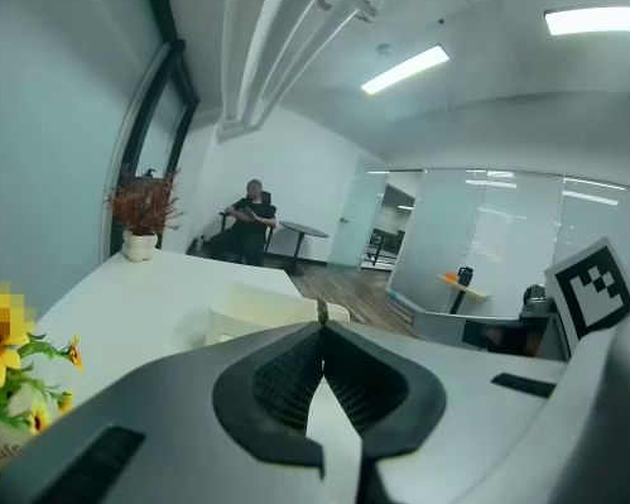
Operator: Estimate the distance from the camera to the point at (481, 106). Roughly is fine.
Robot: Roughly 1.8 meters
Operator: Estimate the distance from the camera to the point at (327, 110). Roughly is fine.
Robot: Roughly 2.9 meters
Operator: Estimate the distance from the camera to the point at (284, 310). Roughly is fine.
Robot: Roughly 0.4 meters
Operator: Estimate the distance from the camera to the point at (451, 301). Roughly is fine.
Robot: Roughly 2.4 meters
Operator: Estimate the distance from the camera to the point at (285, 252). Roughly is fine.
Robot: Roughly 3.4 meters
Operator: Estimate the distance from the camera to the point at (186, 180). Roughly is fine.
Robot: Roughly 1.6 meters
